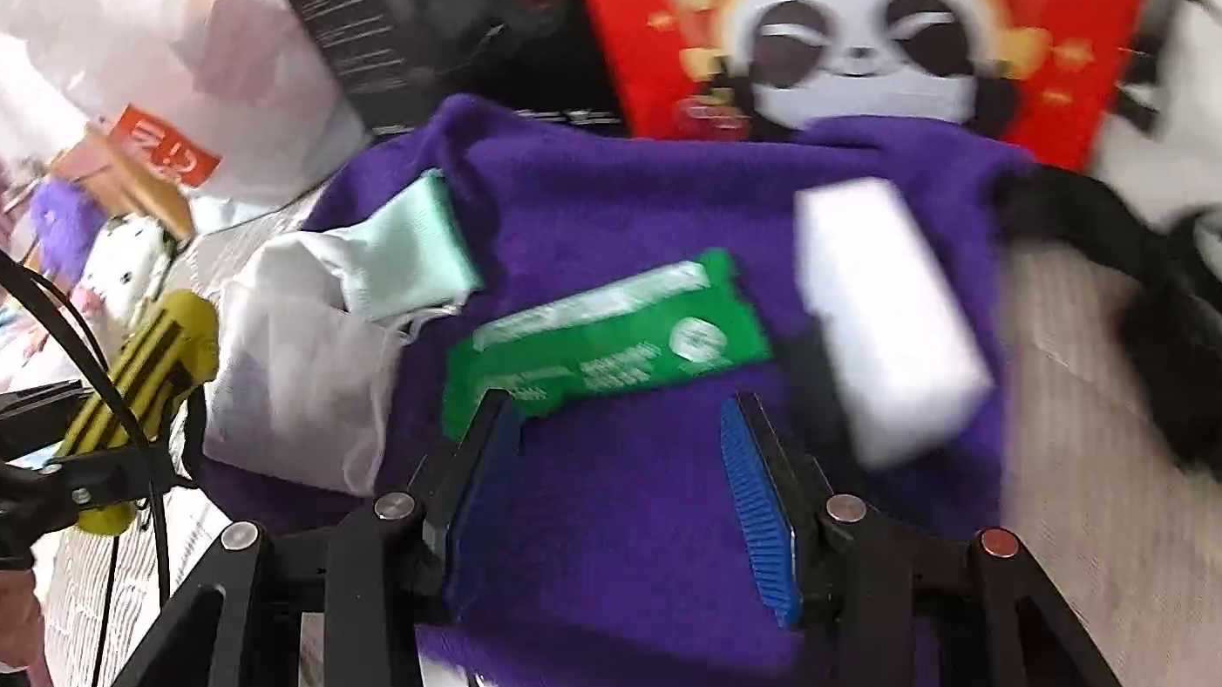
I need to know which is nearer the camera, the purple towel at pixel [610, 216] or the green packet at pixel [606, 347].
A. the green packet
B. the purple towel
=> A
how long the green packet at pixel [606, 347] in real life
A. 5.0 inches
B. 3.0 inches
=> A
